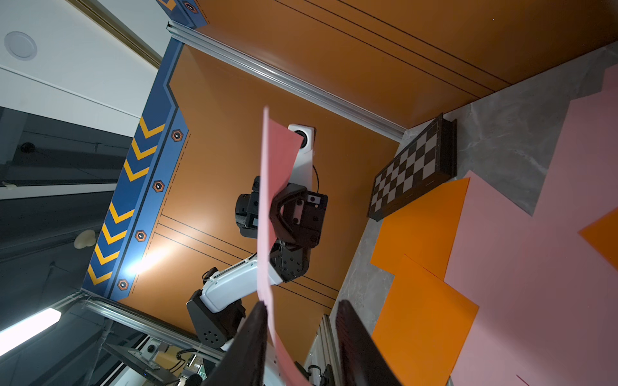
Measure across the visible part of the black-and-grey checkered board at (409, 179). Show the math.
Real size ≈ 30.5 cm
Edges: (370, 217), (453, 138)
Size in pixels = √((453 − 370)² + (217 − 138)²) = 115 px
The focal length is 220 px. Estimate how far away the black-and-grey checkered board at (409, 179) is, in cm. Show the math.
Distance from the camera = focal length × real size ÷ size in pixels = 220 × 30.5 ÷ 115 = 58.3 cm
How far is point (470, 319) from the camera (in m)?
0.306
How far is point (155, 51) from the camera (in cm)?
199.1
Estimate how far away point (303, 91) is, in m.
0.818
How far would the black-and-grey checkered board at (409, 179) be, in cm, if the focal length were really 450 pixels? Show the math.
Distance from the camera = focal length × real size ÷ size in pixels = 450 × 30.5 ÷ 115 = 119.3 cm
